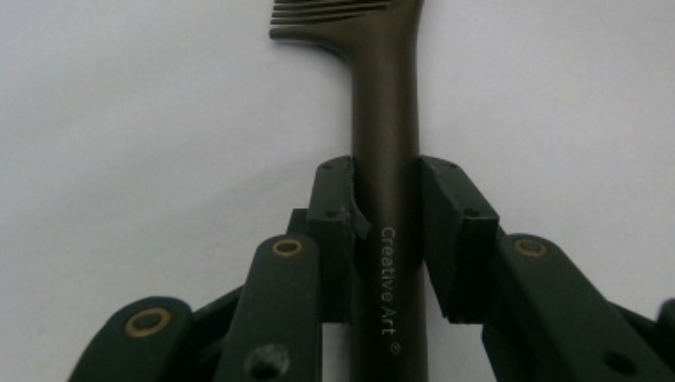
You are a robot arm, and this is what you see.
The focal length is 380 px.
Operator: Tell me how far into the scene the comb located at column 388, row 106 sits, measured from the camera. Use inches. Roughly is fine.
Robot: Roughly 4 in from the viewpoint.
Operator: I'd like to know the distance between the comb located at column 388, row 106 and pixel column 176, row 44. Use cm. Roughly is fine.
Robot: ~8 cm
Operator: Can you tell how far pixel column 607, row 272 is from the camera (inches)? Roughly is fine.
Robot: The camera is 4 in from pixel column 607, row 272.
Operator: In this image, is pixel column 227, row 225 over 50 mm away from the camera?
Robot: yes
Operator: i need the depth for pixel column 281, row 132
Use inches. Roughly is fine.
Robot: The depth is 5 in.
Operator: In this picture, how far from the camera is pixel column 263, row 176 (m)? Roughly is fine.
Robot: 0.11 m from the camera.
